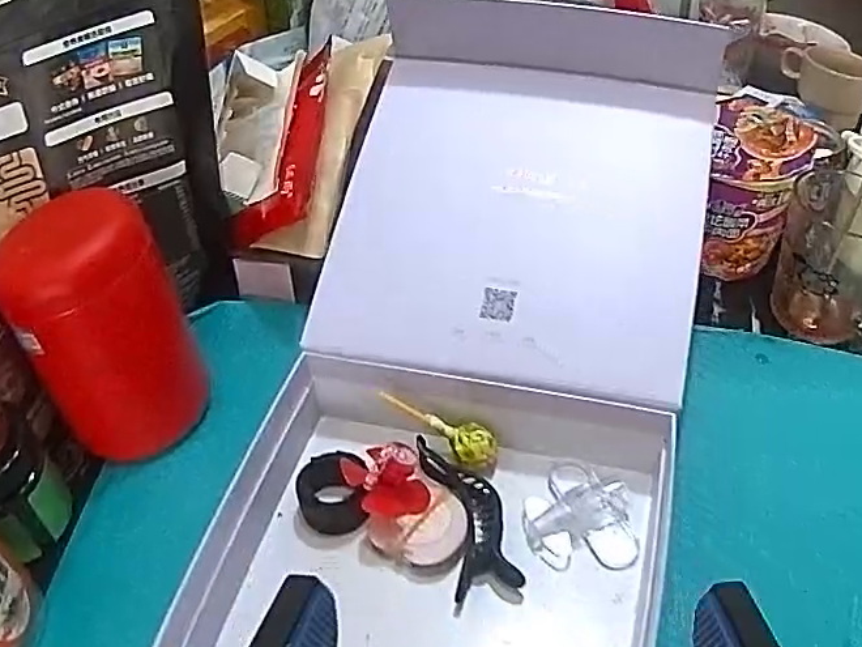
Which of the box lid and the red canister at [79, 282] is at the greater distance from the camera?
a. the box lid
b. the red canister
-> a. the box lid
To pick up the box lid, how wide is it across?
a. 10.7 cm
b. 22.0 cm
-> b. 22.0 cm
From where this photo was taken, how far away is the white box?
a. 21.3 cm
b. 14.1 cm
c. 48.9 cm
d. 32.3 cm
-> c. 48.9 cm
